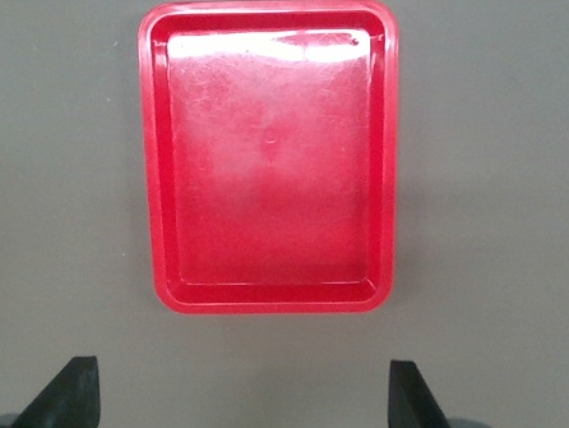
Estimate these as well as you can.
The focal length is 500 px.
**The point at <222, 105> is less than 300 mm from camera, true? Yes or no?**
No

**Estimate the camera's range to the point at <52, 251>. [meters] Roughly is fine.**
0.58 m

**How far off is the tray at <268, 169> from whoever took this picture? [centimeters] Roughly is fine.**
55 cm

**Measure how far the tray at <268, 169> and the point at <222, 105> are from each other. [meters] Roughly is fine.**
0.09 m

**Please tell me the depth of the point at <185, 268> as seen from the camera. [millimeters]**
576 mm

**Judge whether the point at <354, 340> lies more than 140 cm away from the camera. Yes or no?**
No

